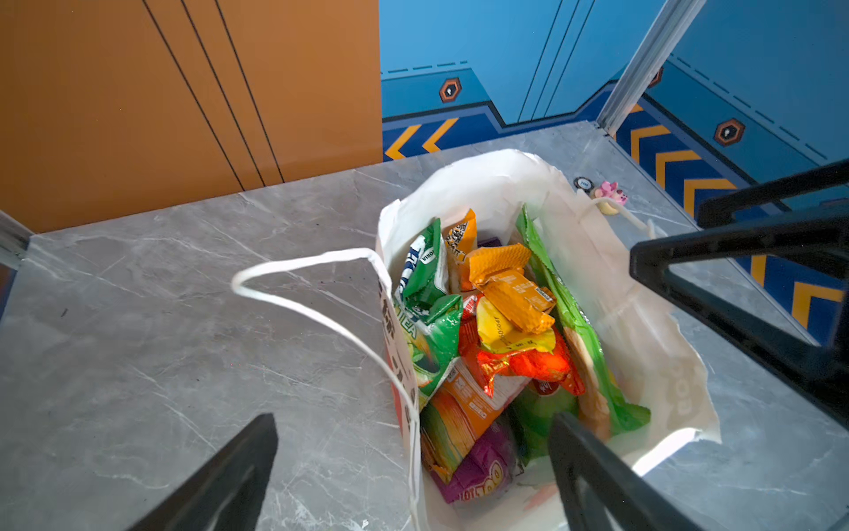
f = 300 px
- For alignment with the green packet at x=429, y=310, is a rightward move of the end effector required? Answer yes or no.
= Yes.
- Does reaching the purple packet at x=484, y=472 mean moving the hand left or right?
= right
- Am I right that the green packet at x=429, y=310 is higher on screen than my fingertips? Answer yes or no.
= Yes.
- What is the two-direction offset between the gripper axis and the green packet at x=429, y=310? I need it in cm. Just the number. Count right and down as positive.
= 1.2, 3.8
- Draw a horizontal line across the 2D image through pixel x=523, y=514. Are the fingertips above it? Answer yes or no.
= Yes.
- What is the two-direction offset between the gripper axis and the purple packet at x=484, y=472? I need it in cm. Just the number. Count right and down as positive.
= 6.0, 17.2
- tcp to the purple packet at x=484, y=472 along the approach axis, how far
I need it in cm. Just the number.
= 8.6
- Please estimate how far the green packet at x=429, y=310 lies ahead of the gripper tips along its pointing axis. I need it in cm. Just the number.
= 11.4
